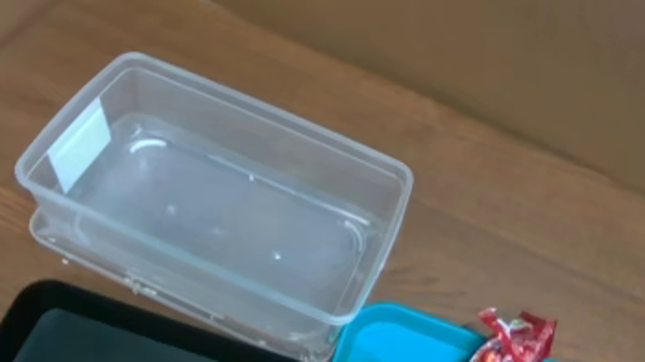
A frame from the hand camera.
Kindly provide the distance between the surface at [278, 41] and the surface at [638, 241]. approx. 518 mm
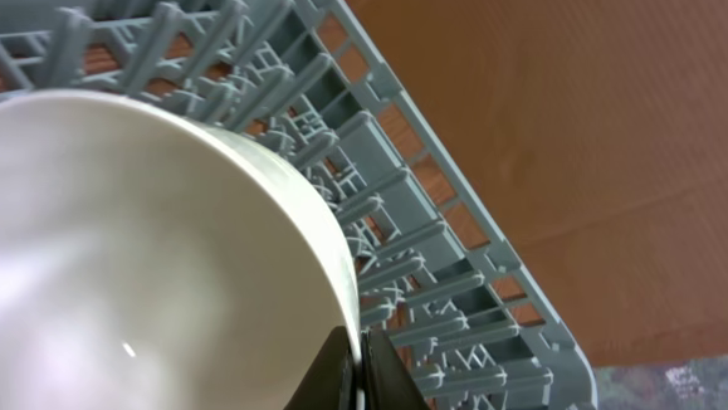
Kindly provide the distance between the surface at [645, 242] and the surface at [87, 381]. approx. 526 mm
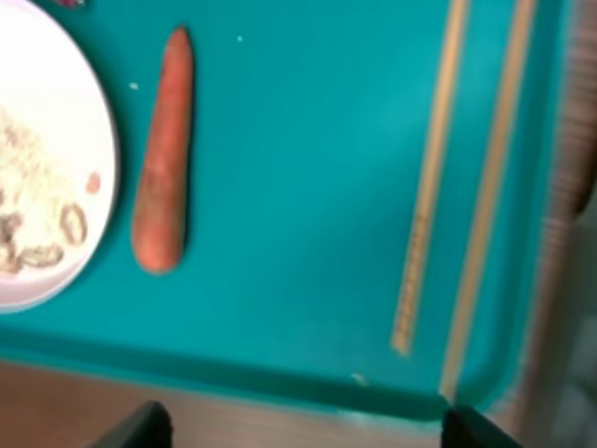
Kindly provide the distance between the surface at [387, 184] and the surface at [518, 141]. approx. 67 mm
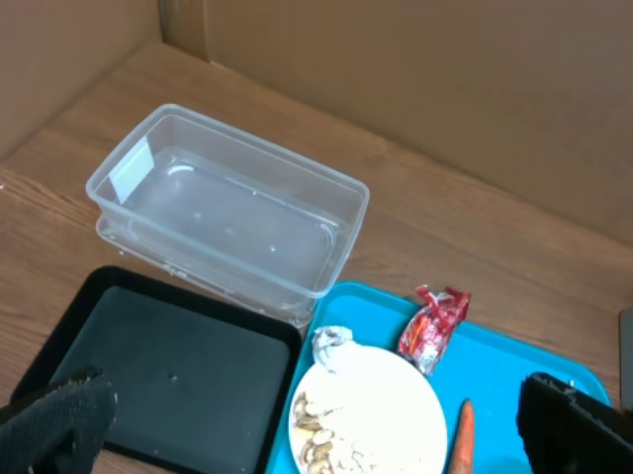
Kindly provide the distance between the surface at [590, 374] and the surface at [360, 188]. approx. 409 mm
